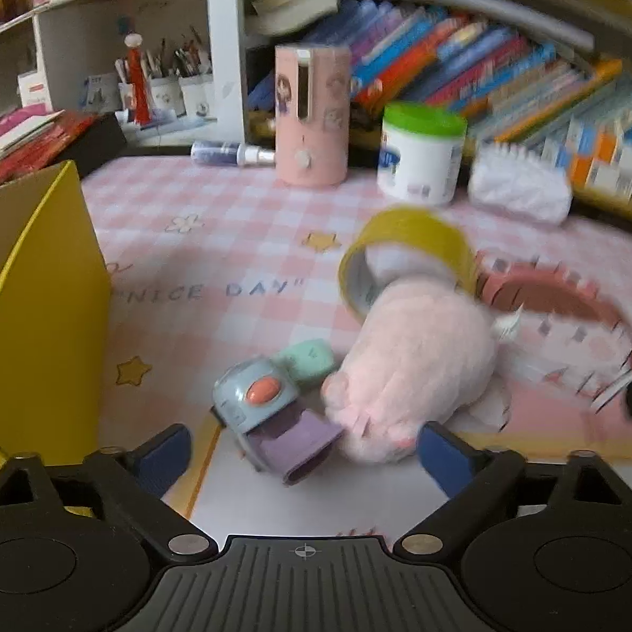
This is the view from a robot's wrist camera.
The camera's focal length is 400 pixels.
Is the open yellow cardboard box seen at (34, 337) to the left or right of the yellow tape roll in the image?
Left.
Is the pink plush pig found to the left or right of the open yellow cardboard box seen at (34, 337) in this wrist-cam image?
Right.
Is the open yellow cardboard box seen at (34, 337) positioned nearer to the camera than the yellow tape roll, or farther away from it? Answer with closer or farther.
Closer.
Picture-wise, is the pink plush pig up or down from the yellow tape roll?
Down.
